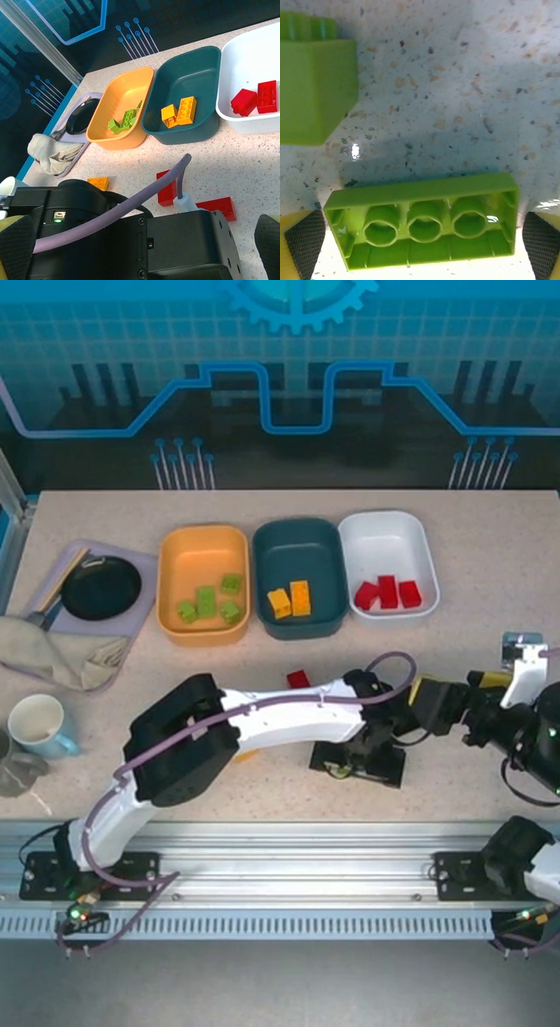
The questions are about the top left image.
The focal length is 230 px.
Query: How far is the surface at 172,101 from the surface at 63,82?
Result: 594 millimeters
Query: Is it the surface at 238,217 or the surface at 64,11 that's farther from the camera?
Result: the surface at 64,11
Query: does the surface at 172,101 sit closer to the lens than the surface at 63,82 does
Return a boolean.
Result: true
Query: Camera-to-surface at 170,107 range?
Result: 527 millimeters
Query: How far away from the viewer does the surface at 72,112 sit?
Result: 824 millimeters
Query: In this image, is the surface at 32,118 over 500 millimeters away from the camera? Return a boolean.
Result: true
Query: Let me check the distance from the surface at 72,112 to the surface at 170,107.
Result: 434 millimeters
